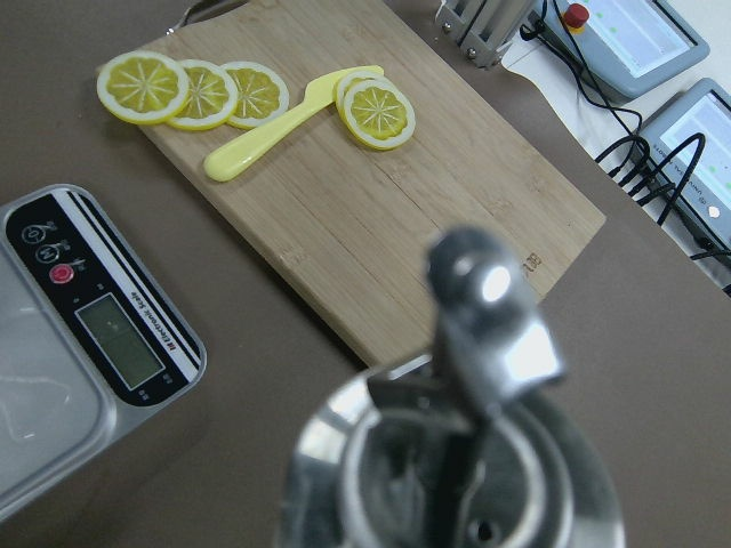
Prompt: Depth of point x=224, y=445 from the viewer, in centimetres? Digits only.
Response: 30.5

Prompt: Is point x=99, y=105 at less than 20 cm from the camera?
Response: No.

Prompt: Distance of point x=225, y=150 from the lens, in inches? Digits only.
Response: 13.8

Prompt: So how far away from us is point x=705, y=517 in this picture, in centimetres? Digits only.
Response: 38.0

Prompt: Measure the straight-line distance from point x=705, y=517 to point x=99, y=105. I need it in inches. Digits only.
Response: 20.5

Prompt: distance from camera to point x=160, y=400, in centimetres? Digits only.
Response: 28.5

